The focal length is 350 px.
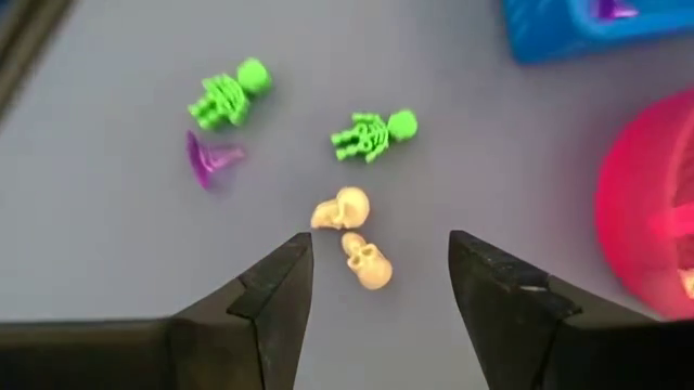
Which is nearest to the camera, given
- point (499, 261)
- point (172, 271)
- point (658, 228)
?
point (499, 261)

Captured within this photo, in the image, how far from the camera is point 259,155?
0.491 feet

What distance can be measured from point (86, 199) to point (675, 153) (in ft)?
0.710

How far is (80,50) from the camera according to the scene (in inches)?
5.88

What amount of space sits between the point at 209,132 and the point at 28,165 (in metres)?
0.079

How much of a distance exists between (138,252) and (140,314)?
0.026m

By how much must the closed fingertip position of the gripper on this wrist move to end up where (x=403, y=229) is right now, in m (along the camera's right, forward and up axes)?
(0.014, 0.041, 0.003)

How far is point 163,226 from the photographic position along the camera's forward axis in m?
0.149

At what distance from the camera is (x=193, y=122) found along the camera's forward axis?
0.491ft

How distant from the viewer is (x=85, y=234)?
5.85 inches

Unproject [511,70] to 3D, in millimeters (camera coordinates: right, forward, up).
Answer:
(72, 151, 53)

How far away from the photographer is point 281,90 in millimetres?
150

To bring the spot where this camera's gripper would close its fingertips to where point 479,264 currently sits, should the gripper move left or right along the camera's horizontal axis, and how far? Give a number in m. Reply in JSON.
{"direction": "right", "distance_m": 0.022}

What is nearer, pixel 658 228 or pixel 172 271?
pixel 658 228

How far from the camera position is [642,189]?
4.65 inches

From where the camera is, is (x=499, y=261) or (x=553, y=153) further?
(x=553, y=153)

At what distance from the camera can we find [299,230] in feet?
0.491

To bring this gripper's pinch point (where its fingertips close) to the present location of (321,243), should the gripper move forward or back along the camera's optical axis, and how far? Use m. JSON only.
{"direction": "forward", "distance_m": 0.040}

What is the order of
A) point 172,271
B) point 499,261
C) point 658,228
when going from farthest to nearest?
1. point 172,271
2. point 658,228
3. point 499,261

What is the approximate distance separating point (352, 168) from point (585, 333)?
10.7 centimetres

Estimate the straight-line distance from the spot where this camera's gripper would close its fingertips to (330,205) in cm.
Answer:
3.7

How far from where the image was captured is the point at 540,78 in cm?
15.1

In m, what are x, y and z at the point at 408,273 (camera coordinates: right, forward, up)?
(0.027, 0.150, -0.034)

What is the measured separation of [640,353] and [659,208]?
9.1cm

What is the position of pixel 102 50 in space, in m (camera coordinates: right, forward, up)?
(-0.104, 0.149, 0.061)

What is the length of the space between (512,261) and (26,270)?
0.613 feet

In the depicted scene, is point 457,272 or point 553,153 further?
point 553,153
